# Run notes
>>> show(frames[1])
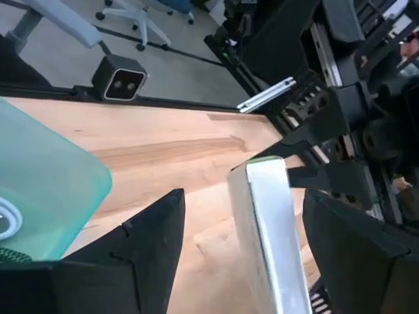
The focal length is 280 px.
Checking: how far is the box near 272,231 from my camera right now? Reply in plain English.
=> The camera's distance to the box near 272,231 comes out to 11.1 centimetres.
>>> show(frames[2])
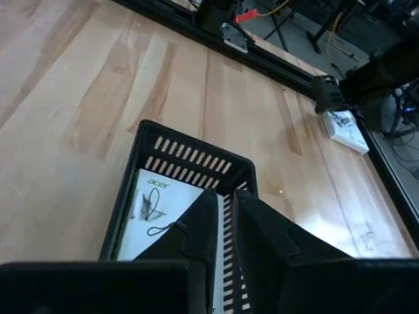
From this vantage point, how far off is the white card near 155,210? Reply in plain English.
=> The estimated depth of the white card near 155,210 from the camera is 22.9 centimetres.
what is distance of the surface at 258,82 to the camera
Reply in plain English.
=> In this image, the depth of the surface at 258,82 is roughly 52.3 centimetres.
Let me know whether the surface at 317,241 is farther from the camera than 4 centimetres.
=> yes
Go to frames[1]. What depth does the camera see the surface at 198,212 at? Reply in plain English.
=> The surface at 198,212 sits 32.5 centimetres from the camera.
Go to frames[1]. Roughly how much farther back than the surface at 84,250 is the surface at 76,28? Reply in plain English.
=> Relative to the surface at 84,250, the surface at 76,28 is further back by 74.8 centimetres.
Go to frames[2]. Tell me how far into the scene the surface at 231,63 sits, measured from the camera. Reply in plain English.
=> The camera is separated from the surface at 231,63 by 52.0 centimetres.
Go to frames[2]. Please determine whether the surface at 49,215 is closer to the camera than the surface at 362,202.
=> yes
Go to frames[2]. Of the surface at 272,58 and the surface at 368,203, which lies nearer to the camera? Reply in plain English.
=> Of the surface at 272,58 and the surface at 368,203, the lower depth value goes to the surface at 368,203.
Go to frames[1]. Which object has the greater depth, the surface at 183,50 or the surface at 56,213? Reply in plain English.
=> Between the surface at 183,50 and the surface at 56,213, the more distant from the lens is the surface at 183,50.
